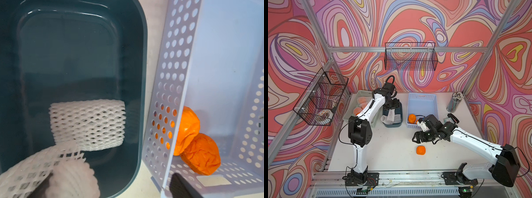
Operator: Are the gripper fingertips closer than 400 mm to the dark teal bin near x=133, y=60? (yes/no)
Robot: yes
